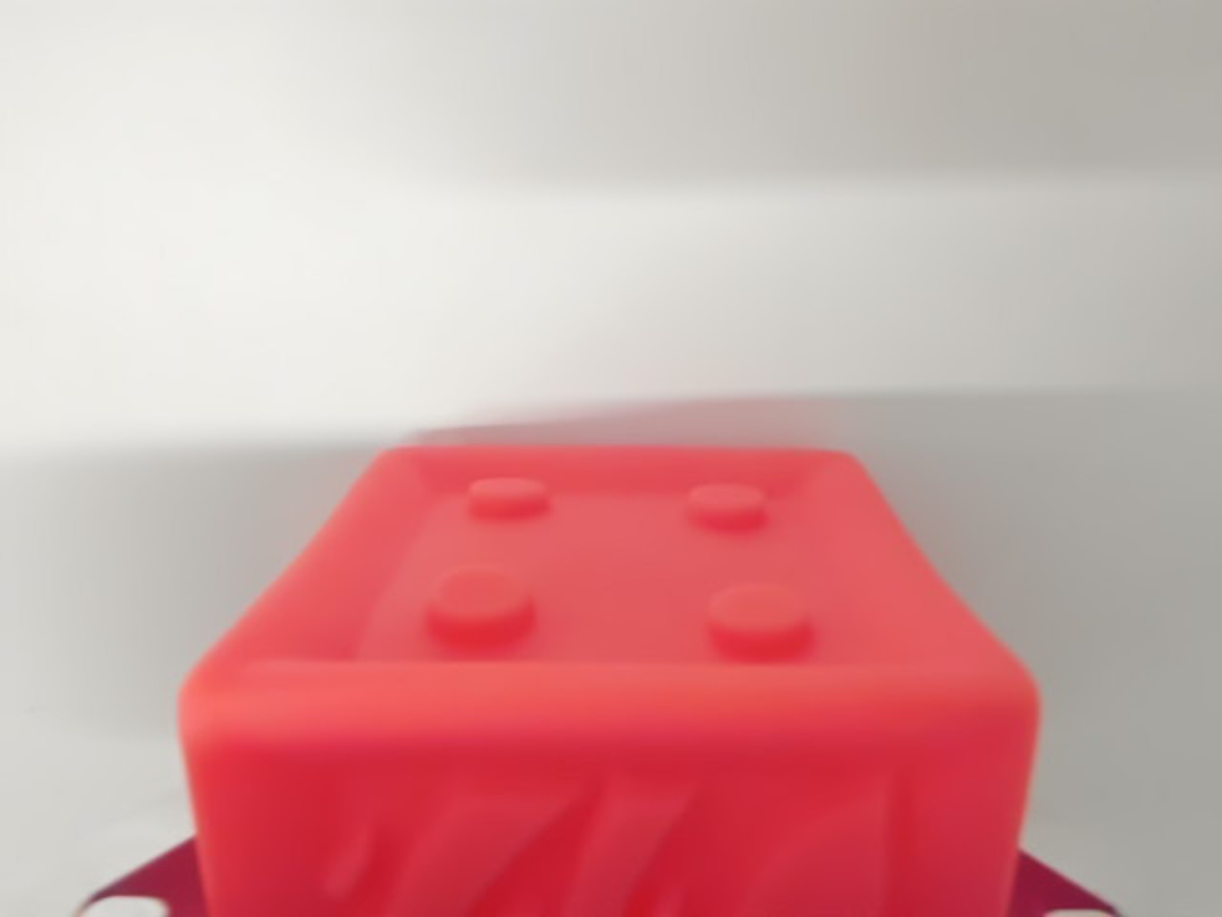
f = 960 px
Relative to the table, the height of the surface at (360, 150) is 0.0 cm.
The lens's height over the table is 10.7 cm.
